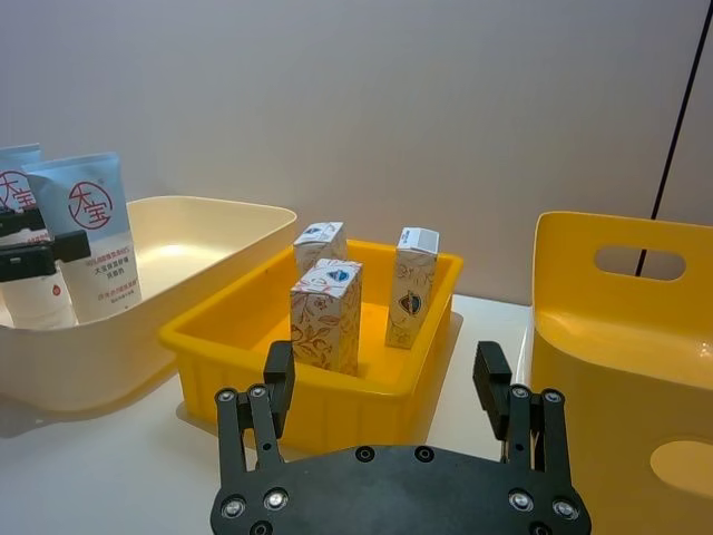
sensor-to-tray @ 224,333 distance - 36 cm
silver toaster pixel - not found
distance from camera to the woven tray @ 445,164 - not in this picture
